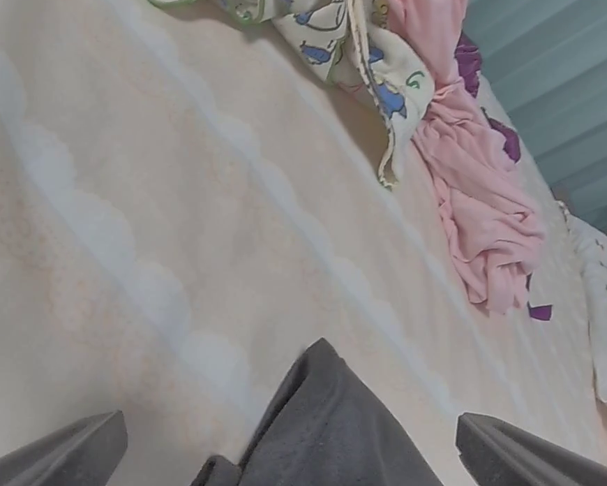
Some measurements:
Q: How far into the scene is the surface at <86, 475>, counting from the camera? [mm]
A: 65
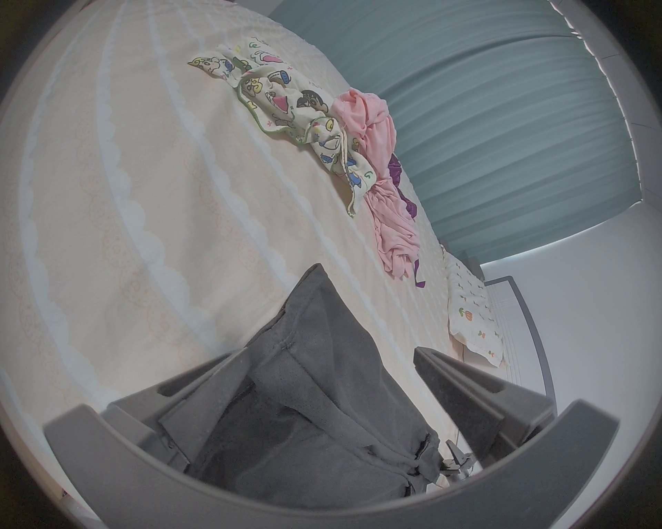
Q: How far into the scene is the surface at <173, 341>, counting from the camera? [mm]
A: 79
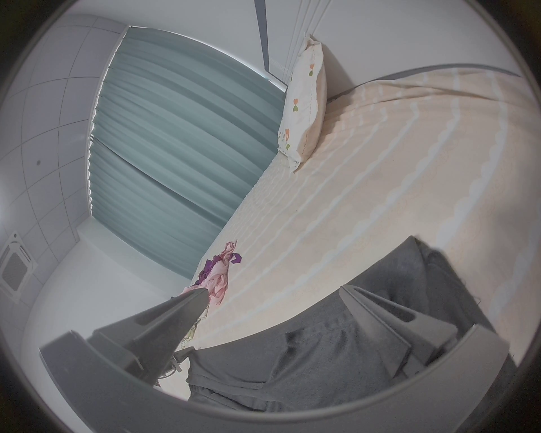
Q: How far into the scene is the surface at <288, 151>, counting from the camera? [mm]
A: 510
